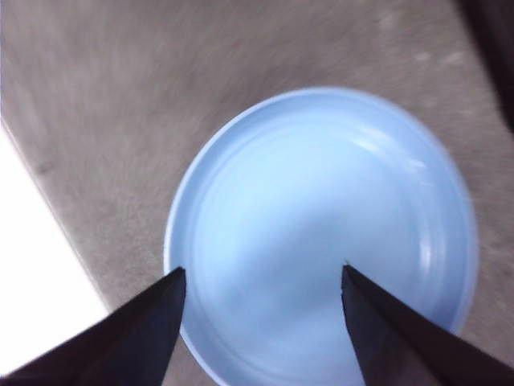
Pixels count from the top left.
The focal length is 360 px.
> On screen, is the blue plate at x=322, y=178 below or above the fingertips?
above
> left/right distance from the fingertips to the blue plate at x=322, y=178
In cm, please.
3.8 cm to the right
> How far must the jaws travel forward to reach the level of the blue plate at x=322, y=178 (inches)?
~4.8 in
